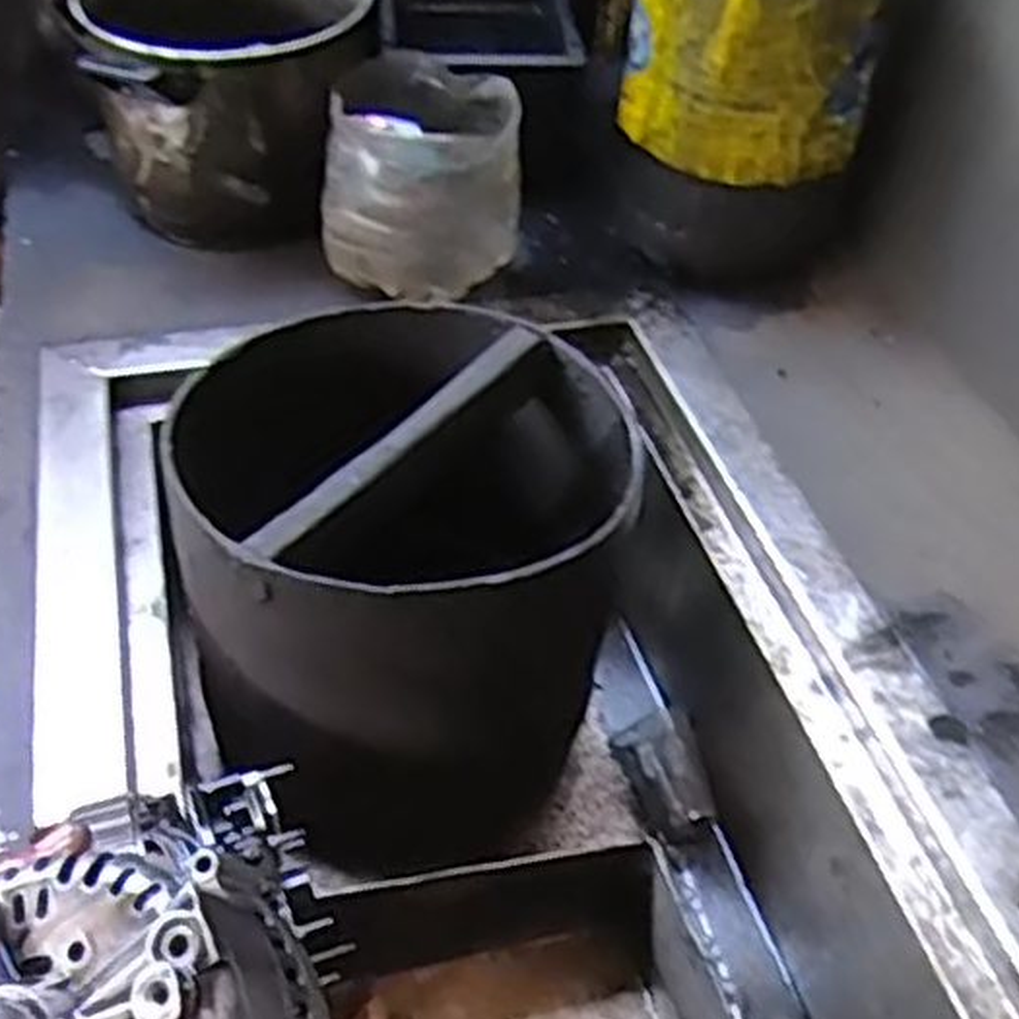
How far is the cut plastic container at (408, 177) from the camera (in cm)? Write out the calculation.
Edges: (420, 52), (420, 303)
True span ≈ 21.4 cm
Span in pixels = 303 − 52 = 251 px
Focal length ≈ 1180 px
Distance = focal length × true span ÷ span in pixels = 1180 × 21.4 ÷ 251 = 100.6 cm
